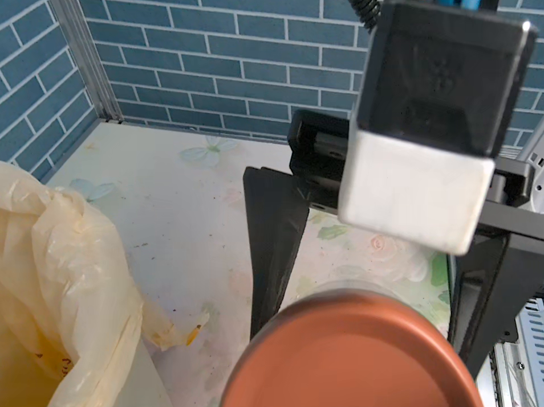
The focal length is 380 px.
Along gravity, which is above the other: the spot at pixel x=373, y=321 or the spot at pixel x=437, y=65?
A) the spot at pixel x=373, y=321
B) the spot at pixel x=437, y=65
B)
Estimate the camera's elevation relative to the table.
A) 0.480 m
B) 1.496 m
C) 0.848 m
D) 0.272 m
A)
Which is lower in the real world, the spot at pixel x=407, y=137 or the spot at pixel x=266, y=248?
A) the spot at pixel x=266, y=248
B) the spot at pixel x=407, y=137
A)
